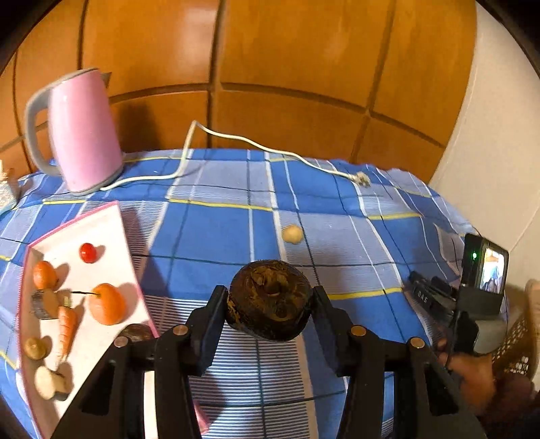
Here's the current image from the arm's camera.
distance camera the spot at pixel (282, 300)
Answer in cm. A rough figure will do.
10
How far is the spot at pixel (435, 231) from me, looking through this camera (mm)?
327
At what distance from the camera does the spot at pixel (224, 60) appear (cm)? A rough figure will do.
32
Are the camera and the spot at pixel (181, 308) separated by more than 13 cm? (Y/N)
Y
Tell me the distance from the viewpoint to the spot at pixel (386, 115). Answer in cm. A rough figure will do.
42
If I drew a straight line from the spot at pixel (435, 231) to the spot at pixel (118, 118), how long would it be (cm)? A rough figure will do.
77
